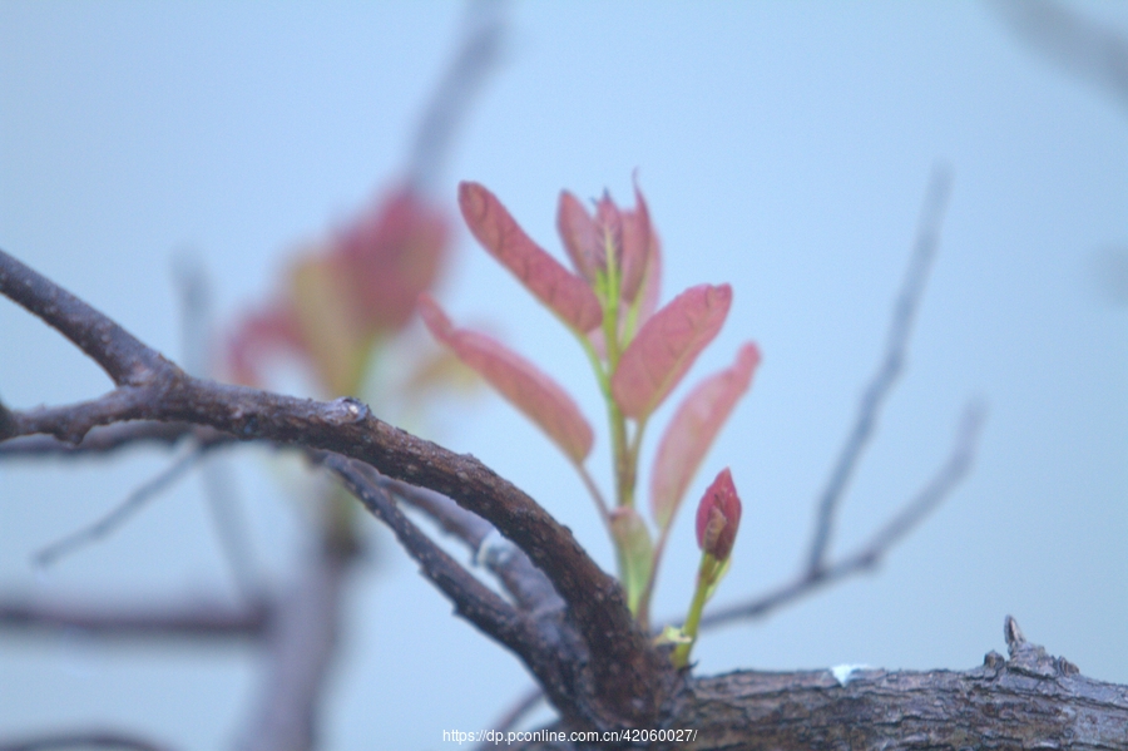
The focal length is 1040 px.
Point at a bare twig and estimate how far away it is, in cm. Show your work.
Position in the image: (886, 366)
Endpoints: (811, 569), (946, 171)
Size in pixels = sqrt((946 - 811)**2 + (569 - 171)**2) = 420 px
Actual size ~ 8.3 cm
Depth = focal length * actual size / size in pixels = 1040 * 8.3 / 420 = 20.6 cm
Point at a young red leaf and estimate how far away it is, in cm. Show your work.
Position in the image: (696, 433)
Endpoints: (651, 510), (748, 345)
Size in pixels = sqrt((748 - 651)**2 + (510 - 345)**2) = 191 px
Actual size ~ 3.2 cm
Depth = focal length * actual size / size in pixels = 1040 * 3.2 / 191 = 17.4 cm
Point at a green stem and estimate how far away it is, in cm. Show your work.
Position in the image: (696, 608)
Endpoints: (678, 667), (712, 554)
Size in pixels = sqrt((712 - 678)**2 + (667 - 554)**2) = 118 px
Actual size ~ 1.7 cm
Depth = focal length * actual size / size in pixels = 1040 * 1.7 / 118 = 15.0 cm
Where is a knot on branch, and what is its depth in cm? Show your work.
Position in the image: (1029, 656)
Endpoints: (1007, 646), (1074, 675)
Size in pixels = sqrt((1074 - 1007)**2 + (675 - 646)**2) = 73 px
Actual size ~ 1.0 cm
Depth = focal length * actual size / size in pixels = 1040 * 1.0 / 73 = 14.2 cm
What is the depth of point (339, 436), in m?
0.115
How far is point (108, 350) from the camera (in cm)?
11.4
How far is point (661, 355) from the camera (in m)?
0.155
